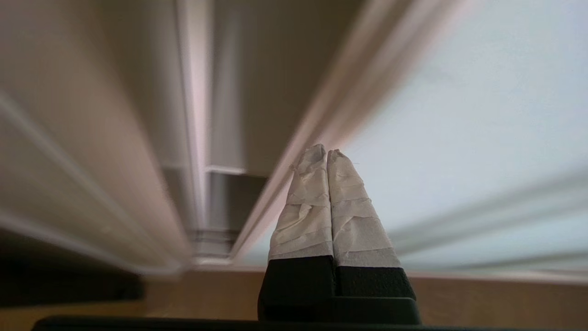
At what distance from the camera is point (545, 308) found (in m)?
1.20

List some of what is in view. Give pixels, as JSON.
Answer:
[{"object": "door", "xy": [459, 114]}]

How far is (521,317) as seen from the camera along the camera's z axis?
3.753 ft

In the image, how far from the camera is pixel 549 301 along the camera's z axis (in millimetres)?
1220

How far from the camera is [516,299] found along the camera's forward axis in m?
1.18

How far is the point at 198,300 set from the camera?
35.13 inches

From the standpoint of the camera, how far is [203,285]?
2.947ft

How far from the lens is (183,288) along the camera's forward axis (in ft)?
2.94
